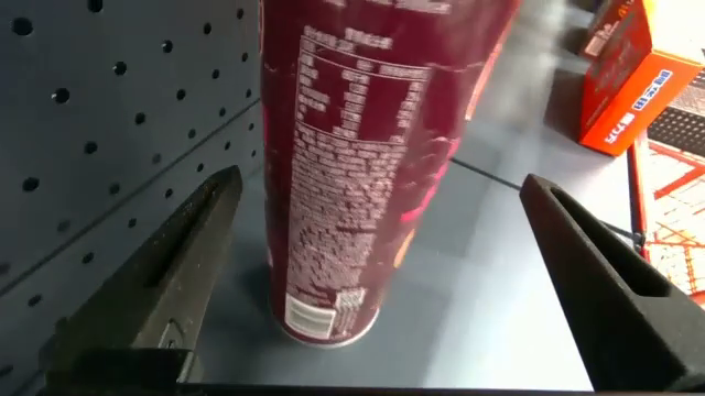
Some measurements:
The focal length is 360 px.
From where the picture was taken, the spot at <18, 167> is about 12.8 cm away.
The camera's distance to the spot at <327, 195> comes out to 10.9 cm.
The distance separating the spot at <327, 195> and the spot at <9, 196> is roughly 11.9 cm.
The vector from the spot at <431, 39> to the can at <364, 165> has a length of 3.7 cm.
